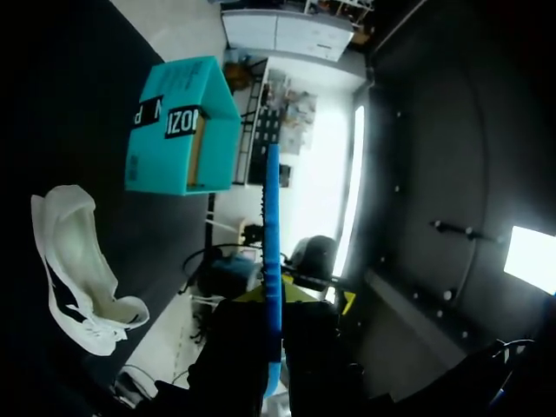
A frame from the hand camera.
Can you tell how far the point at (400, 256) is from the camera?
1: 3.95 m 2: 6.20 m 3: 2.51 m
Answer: 3
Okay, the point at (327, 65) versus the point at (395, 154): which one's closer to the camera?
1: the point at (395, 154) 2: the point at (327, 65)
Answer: 2
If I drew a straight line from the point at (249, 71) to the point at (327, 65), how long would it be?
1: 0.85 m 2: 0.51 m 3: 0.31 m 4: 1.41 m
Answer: 4
